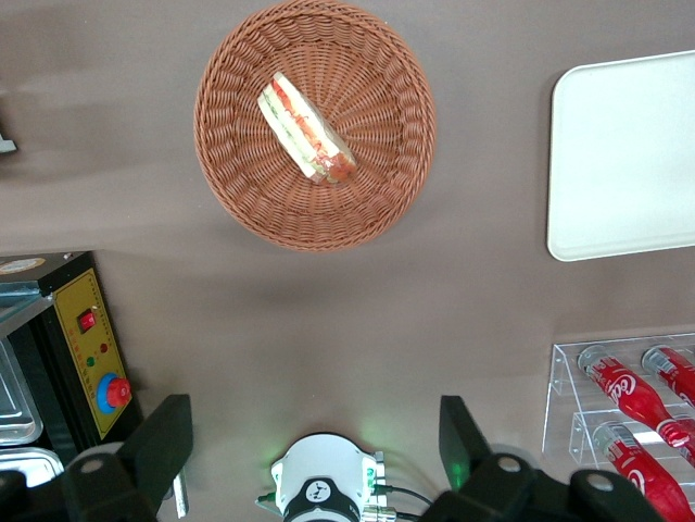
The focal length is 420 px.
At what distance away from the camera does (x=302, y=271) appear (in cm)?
63.1

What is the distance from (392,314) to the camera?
66.0 centimetres

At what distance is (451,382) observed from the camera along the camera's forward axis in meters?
0.71

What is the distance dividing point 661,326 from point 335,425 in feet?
1.85

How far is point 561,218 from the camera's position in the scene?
0.61 m

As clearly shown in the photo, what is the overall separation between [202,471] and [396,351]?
428 millimetres

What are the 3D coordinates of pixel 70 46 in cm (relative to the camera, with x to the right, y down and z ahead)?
(-34.8, -27.3, 52.0)

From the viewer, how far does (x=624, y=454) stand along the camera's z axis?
0.56 m

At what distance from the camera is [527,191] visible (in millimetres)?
595

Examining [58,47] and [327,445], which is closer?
[58,47]

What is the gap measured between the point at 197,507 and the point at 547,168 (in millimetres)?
852

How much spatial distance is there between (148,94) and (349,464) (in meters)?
0.62

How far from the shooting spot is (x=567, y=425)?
741 mm

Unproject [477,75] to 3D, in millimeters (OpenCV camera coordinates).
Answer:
(163, -246, 540)

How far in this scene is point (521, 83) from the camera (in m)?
0.55

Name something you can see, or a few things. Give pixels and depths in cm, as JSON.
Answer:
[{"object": "sandwich", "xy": [306, 128], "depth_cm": 46.1}, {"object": "round reddish-brown woven basket", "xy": [239, 185], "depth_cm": 55.7}, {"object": "cream tray", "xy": [626, 151], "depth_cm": 57.5}, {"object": "red button", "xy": [88, 321], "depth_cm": 58.8}]

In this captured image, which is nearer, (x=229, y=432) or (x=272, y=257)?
(x=272, y=257)

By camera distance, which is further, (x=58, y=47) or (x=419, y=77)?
(x=58, y=47)
